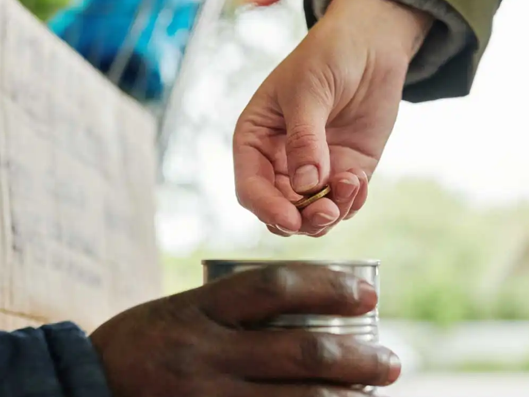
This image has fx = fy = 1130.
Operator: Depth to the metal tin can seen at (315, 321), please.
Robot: 458 mm
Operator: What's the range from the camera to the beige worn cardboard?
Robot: 741 mm
